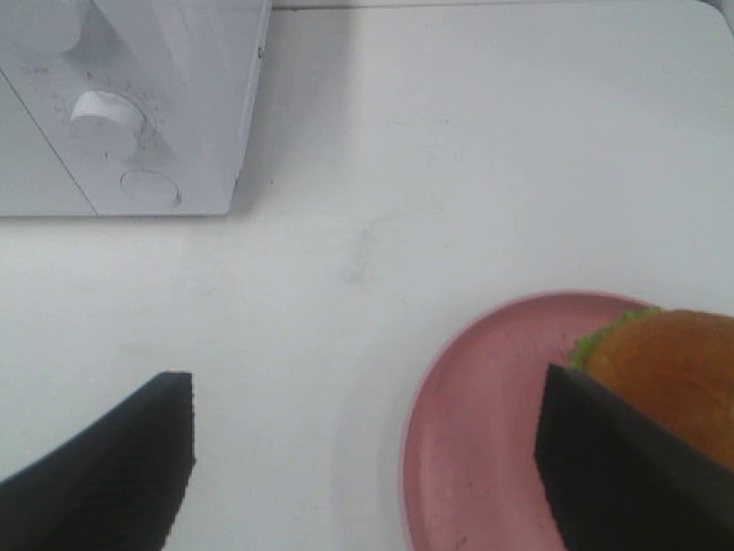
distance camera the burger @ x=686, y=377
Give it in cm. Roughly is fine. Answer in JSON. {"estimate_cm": 26}
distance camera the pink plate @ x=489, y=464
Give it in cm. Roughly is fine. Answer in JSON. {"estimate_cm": 34}
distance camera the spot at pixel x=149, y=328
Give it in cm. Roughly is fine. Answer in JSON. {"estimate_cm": 40}
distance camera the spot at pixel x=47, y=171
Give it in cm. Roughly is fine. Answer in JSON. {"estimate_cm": 39}
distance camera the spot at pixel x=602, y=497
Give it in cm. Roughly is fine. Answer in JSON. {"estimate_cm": 10}
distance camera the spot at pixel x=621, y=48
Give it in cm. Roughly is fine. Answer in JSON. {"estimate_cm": 53}
